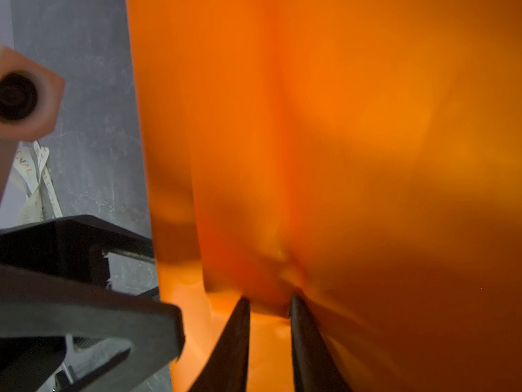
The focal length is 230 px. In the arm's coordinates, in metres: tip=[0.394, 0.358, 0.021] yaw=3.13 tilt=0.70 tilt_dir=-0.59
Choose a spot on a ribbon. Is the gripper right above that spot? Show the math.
Ribbon: pixel (35, 182)
Going straight down, the gripper lands at: (271, 308)
Gap right in the image: about -0.447 m
Gap up in the image: about 0.023 m
Image right, in the arm's axes = (cos(yaw), sin(yaw)) = (cos(3.13), sin(3.13)) = (-1.000, 0.012)
Image up, in the arm's axes = (-sin(yaw), cos(yaw)) = (-0.012, -1.000)
Move = gap right * image right + gap up * image up = -0.447 * (-1.000, 0.012) + 0.023 * (-0.012, -1.000) = (0.447, -0.028) m
Target = tip + move = (0.394, 0.358) + (0.447, -0.028) = (0.841, 0.330) m
Distance to move = sqrt(0.447^2 + (-0.028)^2) = 0.448 m
Lined up (within 0.02 m)? 0.448 >= 0.02, so no
